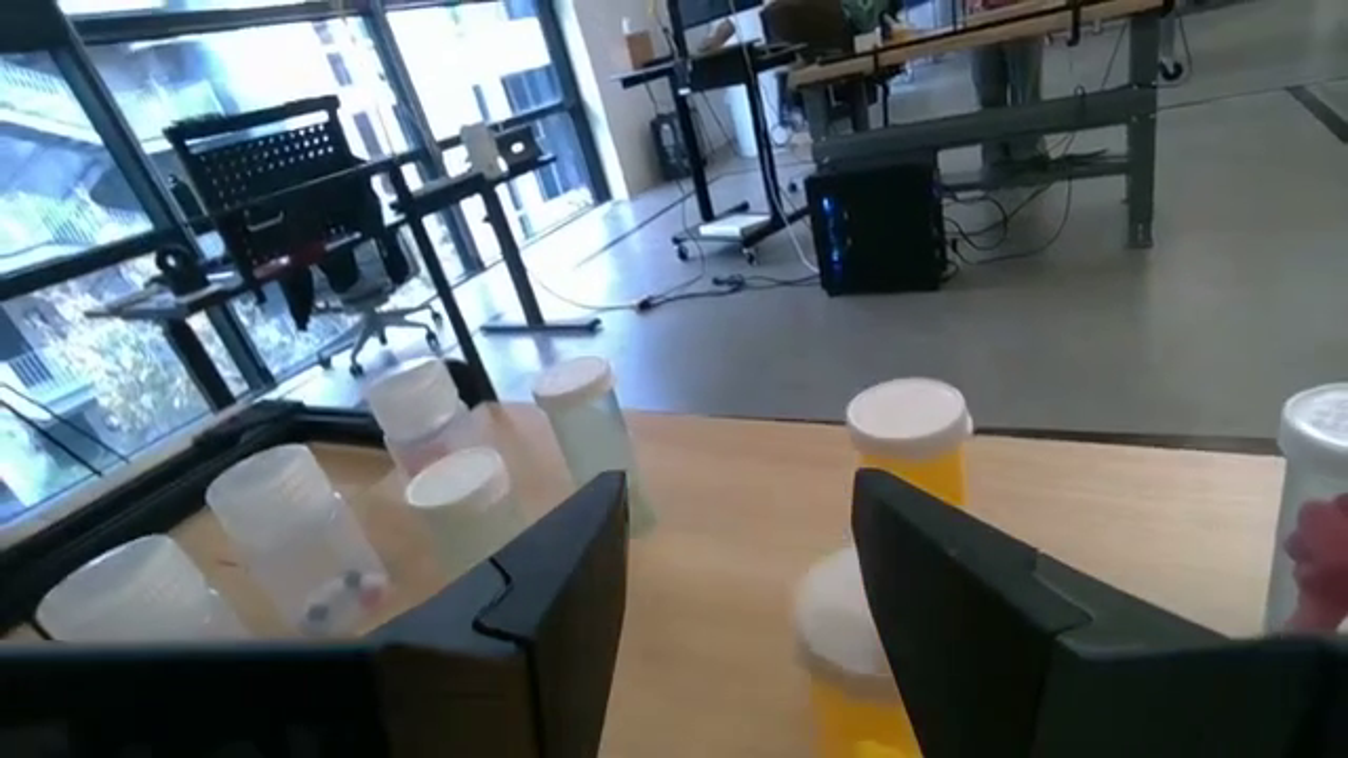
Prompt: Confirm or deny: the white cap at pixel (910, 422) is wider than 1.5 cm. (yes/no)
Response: Yes.

